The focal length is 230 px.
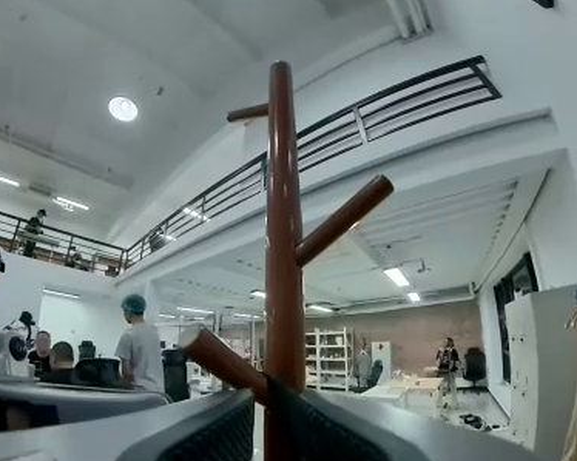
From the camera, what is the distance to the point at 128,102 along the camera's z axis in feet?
11.196

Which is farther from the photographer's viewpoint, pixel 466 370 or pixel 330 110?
pixel 466 370

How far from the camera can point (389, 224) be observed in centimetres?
271.7

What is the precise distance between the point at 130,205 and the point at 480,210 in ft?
26.445

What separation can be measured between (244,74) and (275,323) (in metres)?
5.256

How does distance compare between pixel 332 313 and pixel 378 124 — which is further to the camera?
pixel 332 313

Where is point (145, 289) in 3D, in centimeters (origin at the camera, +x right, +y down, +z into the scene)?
(-268.2, 101.6, 383.9)

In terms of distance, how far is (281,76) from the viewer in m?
0.303

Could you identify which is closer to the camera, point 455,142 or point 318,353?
point 455,142

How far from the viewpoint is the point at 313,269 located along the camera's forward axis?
401.2 centimetres

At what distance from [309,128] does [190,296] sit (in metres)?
4.644

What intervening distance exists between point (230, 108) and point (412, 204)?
12.163 feet

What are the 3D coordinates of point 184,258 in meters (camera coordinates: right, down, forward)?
(-1.538, 0.375, 3.249)

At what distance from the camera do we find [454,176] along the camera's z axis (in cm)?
147.8

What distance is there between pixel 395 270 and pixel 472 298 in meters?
3.927

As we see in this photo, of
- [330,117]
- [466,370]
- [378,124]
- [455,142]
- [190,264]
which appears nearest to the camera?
[455,142]

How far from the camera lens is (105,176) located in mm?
6039

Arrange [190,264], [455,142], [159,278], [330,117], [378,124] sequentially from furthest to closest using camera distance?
[159,278], [190,264], [330,117], [378,124], [455,142]

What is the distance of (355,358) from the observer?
5.668 m

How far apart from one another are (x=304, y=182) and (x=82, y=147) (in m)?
6.538

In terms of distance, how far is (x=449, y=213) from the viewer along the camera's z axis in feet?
8.105

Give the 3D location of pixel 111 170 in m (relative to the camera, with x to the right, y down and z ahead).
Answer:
(-5.082, -1.962, 5.893)

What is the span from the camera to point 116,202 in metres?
7.096
